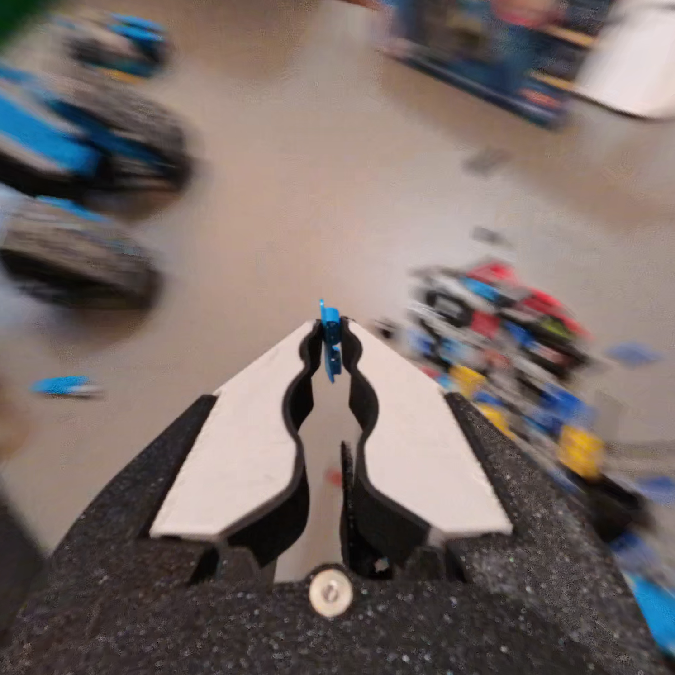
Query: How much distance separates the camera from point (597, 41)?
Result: It's roughly 22.7 cm from the lens.
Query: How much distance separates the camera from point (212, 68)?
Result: It's roughly 37.7 cm from the lens.
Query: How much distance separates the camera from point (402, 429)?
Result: It's roughly 8.3 cm from the lens.
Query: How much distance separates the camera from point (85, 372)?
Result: It's roughly 27.3 cm from the lens.
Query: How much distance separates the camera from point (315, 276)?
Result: It's roughly 26.7 cm from the lens.
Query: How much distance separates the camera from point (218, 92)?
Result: It's roughly 36.2 cm from the lens.
